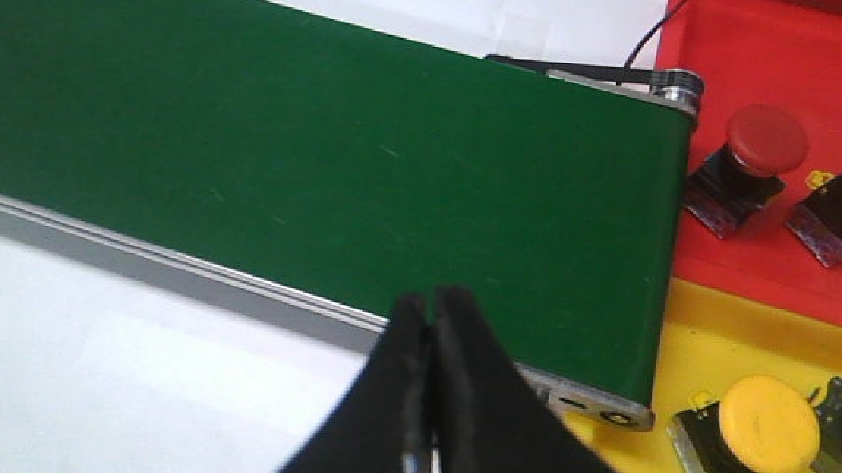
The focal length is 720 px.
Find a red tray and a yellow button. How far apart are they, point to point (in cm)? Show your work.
Red tray: pixel (792, 30), depth ~ 47.9 cm
Yellow button: pixel (770, 432), depth ~ 28.0 cm
Difference across the image ~ 21.8 cm
Depth difference = 47.9 - 28.0 = 19.9 cm
Straight-line distance = sqrt(difference across the image**2 + depth difference**2) = sqrt(21.8**2 + 19.9**2) = 29.5 cm
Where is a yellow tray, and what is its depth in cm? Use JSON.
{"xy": [721, 337], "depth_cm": 37.2}
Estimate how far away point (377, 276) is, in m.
0.32
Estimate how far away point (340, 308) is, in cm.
31.2
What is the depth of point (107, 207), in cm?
33.0
